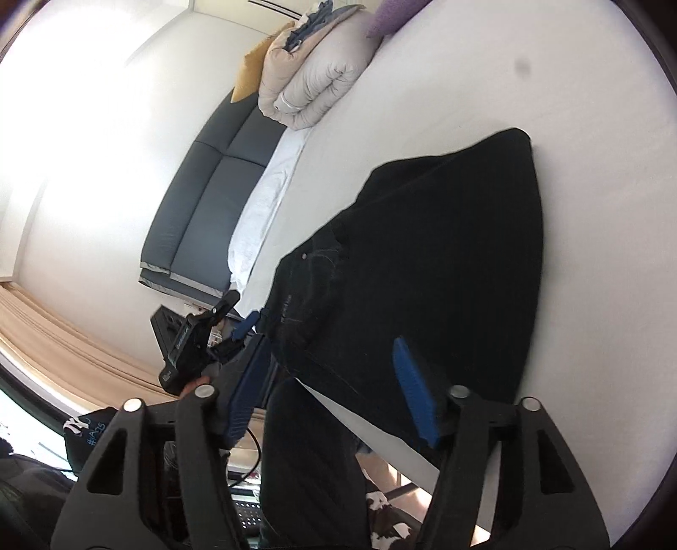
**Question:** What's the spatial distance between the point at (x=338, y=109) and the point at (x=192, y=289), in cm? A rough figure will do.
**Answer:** Best guess: 149 centimetres.

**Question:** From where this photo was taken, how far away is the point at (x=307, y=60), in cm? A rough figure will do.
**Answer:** Depth: 87 centimetres.

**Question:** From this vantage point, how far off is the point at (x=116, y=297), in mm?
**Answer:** That's 1469 millimetres.

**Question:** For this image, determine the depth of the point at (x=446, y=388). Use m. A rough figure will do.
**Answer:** Approximately 0.08 metres.

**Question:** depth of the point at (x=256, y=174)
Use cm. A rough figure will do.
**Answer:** Roughly 182 centimetres from the viewpoint.

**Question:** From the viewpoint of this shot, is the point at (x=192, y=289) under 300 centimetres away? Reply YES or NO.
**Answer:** YES

